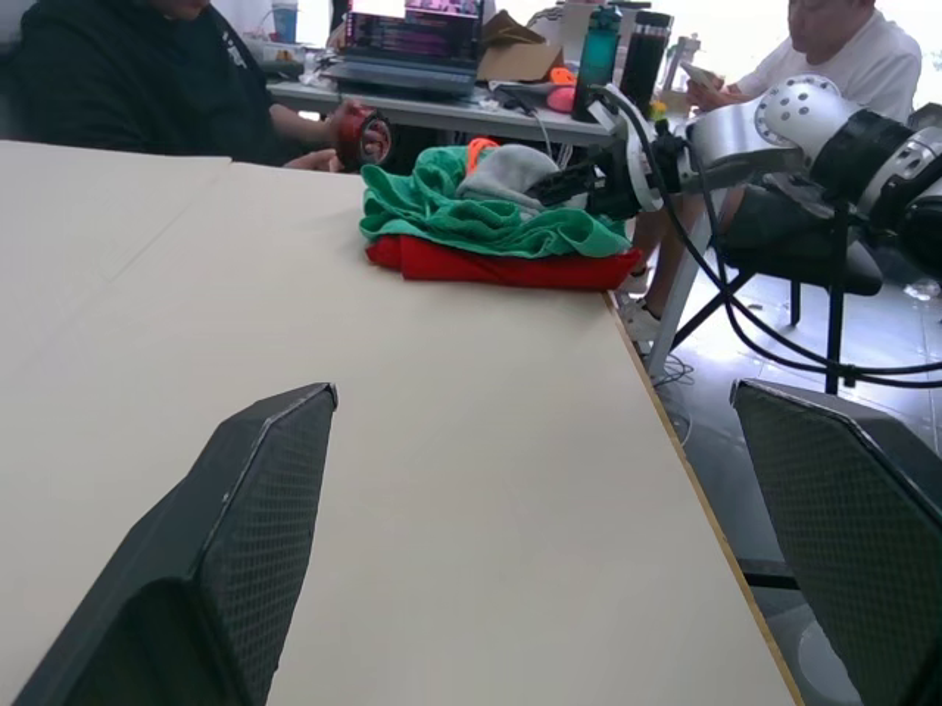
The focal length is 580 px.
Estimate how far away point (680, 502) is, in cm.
29.5
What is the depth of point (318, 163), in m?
0.877
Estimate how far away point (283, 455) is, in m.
0.076
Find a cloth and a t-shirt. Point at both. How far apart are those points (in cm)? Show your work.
Cloth: pixel (409, 256), depth ≈ 46.6 cm
T-shirt: pixel (112, 74), depth ≈ 84.5 cm
Gap in the image plane ≈ 58.8 cm
Depth gap = 84.5 − 46.6 = 37.9 cm
Distance = √(gap in the image plane² + depth gap²) = √(58.8² + 37.9²) = 70.0 cm
